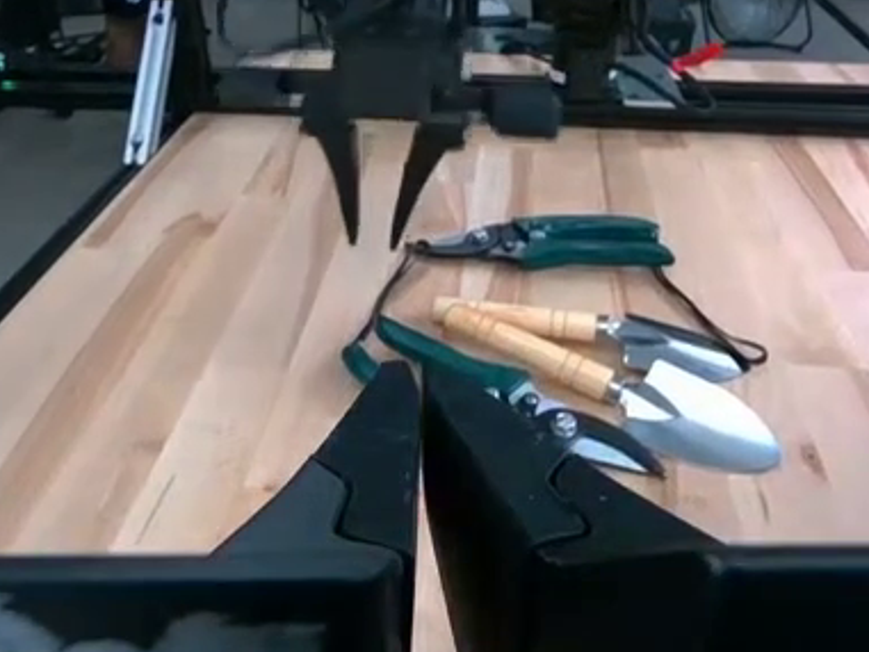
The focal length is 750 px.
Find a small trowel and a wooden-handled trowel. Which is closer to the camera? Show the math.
Small trowel: pixel (653, 340), depth: about 39.8 cm
Wooden-handled trowel: pixel (689, 420), depth: about 35.1 cm
Comparison: 35.1 < 39.8
Closer to the camera: wooden-handled trowel
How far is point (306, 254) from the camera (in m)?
0.50
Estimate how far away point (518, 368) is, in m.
0.38
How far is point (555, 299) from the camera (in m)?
0.45
